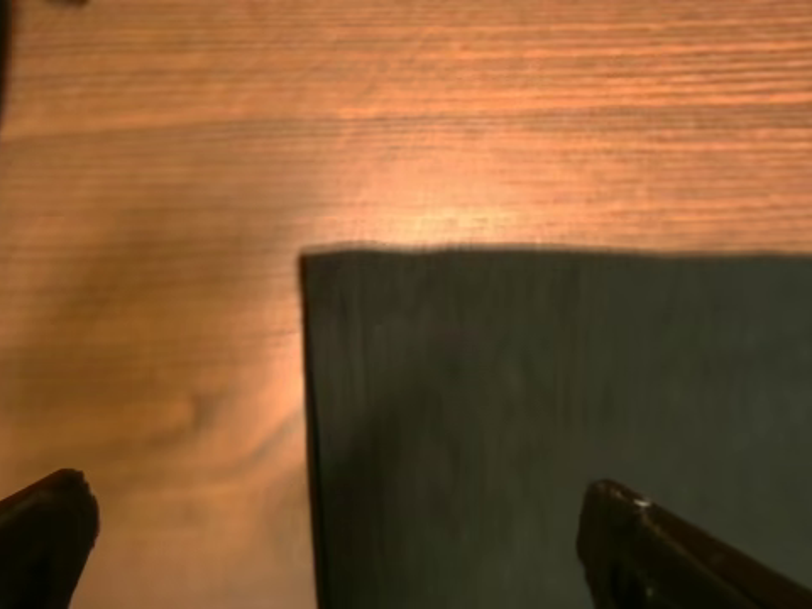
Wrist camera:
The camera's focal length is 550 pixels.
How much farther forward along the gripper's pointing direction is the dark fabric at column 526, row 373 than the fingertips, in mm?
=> Roughly 86 millimeters ahead of the tips.
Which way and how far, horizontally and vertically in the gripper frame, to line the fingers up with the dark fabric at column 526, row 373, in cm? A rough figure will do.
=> Go 6 centimeters right and 3 centimeters down.
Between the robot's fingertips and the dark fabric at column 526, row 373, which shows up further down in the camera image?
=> In the camera image, the robot's fingertips appear further down.
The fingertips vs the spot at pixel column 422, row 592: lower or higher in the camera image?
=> The fingertips are higher in the camera image.
